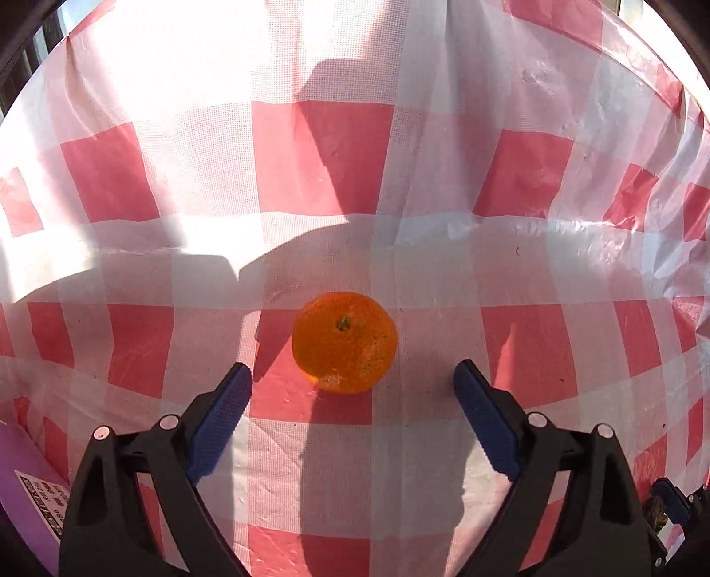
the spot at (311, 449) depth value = 0.100 m
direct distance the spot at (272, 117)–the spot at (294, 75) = 0.018 m
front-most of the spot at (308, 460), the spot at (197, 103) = the spot at (197, 103)
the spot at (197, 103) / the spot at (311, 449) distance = 0.142 m
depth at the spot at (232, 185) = 0.103 m
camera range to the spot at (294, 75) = 0.069 m
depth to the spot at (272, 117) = 0.081 m
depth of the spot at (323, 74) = 0.070 m
